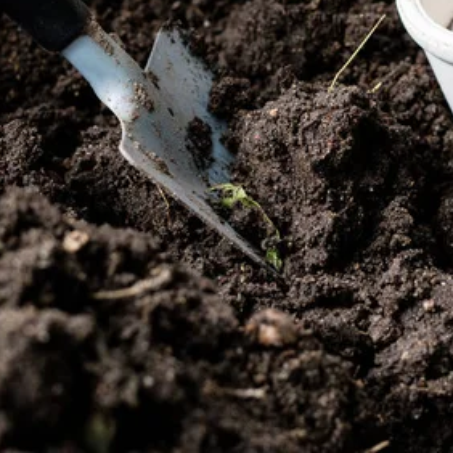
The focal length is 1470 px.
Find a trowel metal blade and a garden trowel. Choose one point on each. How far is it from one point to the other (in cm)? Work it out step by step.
Trowel metal blade: at (171, 134), depth ≈ 54.5 cm
Garden trowel: at (82, 40), depth ≈ 53.4 cm
Difference in the image plane ≈ 4.6 cm
Depth difference = 54.5 - 53.4 = 1.1 cm
Total distance = √(difference in the image plane² + depth difference²) = √(4.6² + 1.1²) = 4.7 cm
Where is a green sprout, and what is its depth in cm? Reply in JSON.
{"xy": [251, 204], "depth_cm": 52.7}
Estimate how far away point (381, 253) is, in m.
0.521
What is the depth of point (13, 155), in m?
0.534
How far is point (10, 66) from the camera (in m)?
0.614
